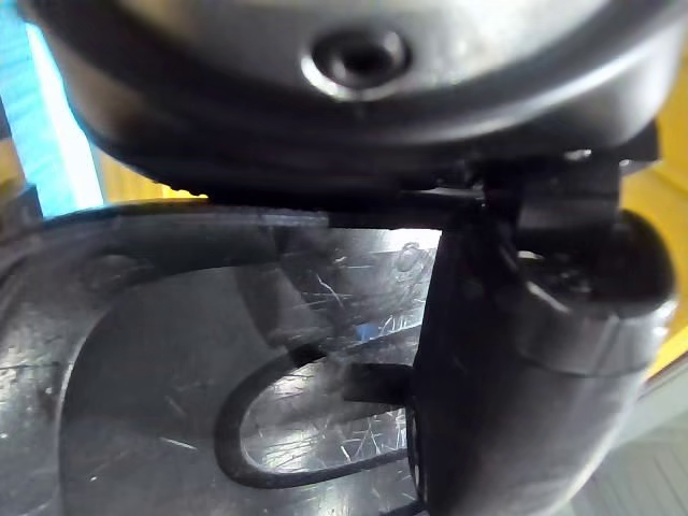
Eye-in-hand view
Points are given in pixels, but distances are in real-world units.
distance the spot at pixel 140,220 and the spot at pixel 135,282
Answer:
Going straight from the spot at pixel 140,220 to the spot at pixel 135,282 covers 1.5 cm.
In this image, is the spot at pixel 160,443 over 4 cm away from the camera? Answer yes or no.
Answer:
yes
Give the depth of the spot at pixel 453,441 relative to the camera.
Answer:
From where the picture was taken, the spot at pixel 453,441 is about 6.2 cm away.
Range to the spot at pixel 135,282?
Answer:
The image puts the spot at pixel 135,282 at a depth of 6.8 cm.
Let me know the depth of the spot at pixel 427,189.
Answer:
The distance from the camera to the spot at pixel 427,189 is 6.1 cm.
Depth reading at the spot at pixel 634,28?
Answer:
The image puts the spot at pixel 634,28 at a depth of 3.6 cm.
In the actual world, the spot at pixel 427,189 is how far from the spot at pixel 634,28?
Answer:
In the real scene, the spot at pixel 427,189 and the spot at pixel 634,28 are separated by 3.4 cm, point to point.
What depth would a depth sensor at the camera report for the spot at pixel 221,237?
Answer:
Measured from the camera, the spot at pixel 221,237 is 6.7 cm away.
